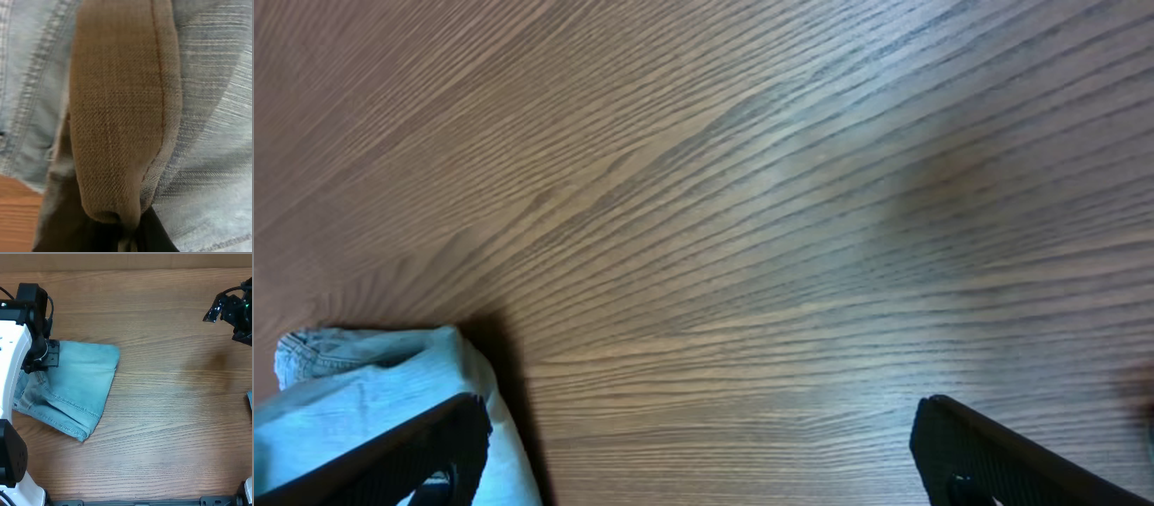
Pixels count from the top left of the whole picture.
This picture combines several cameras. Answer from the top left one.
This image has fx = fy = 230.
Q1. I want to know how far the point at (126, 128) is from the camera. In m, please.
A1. 0.080 m.

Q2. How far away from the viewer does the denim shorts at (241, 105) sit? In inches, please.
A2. 7.3 in.

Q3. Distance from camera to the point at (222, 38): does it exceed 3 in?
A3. Yes.

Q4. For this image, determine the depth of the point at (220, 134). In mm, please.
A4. 197 mm.

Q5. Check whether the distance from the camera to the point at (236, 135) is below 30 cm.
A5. Yes.

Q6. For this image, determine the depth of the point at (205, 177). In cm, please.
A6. 21.5 cm.

